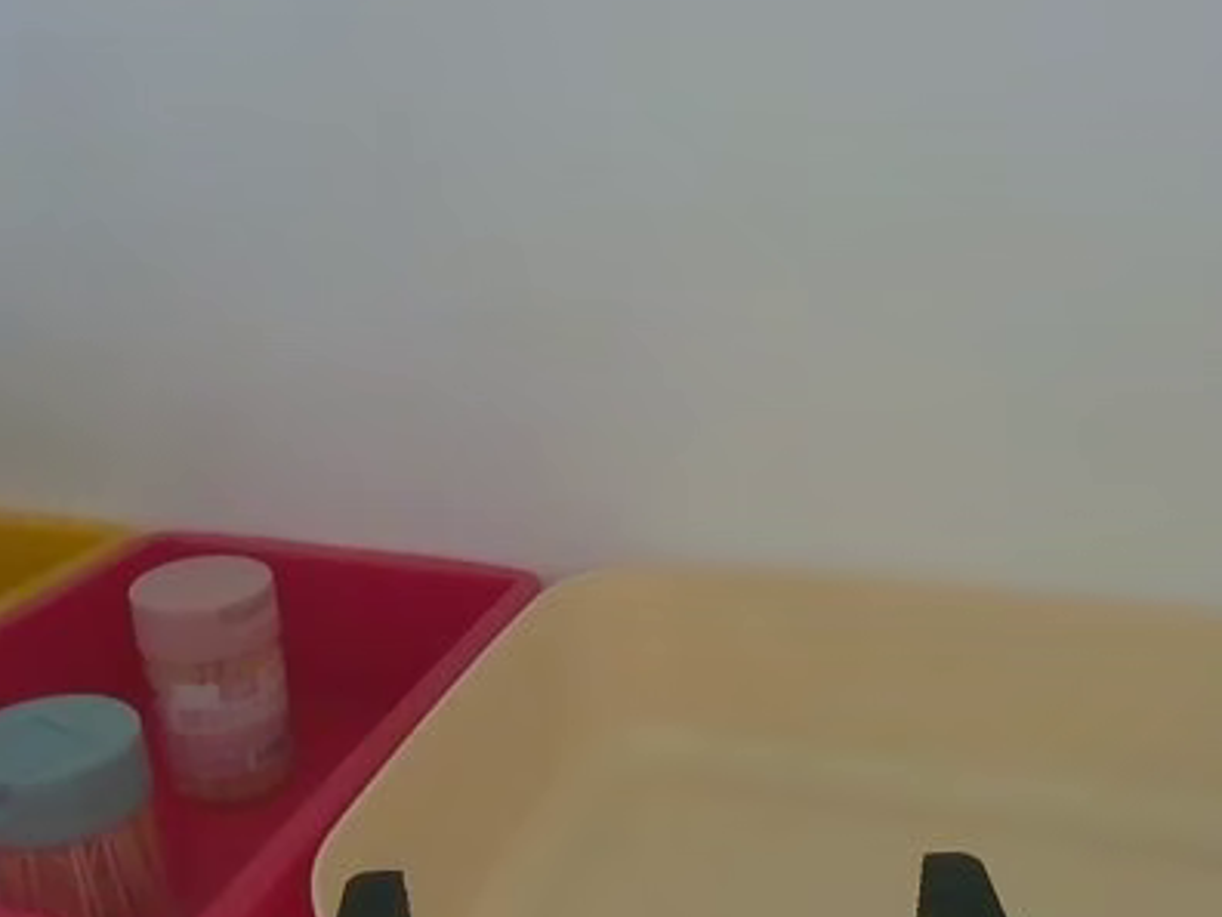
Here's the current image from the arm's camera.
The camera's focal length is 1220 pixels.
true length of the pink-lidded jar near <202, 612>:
3.5 in.
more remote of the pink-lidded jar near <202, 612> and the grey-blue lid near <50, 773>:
The pink-lidded jar.
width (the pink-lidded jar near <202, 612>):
1.8 in.
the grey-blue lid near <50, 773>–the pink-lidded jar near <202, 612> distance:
4.2 in.
